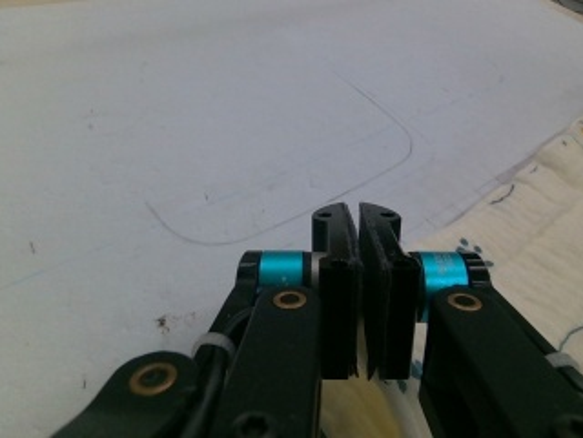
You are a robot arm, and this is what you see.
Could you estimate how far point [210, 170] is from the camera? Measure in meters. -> about 0.186 meters
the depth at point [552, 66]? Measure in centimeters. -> about 31.3 centimeters
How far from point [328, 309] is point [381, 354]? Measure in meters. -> about 0.015 meters
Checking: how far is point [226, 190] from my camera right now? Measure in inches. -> about 7.0 inches
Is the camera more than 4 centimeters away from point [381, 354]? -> yes
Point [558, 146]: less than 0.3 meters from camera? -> yes
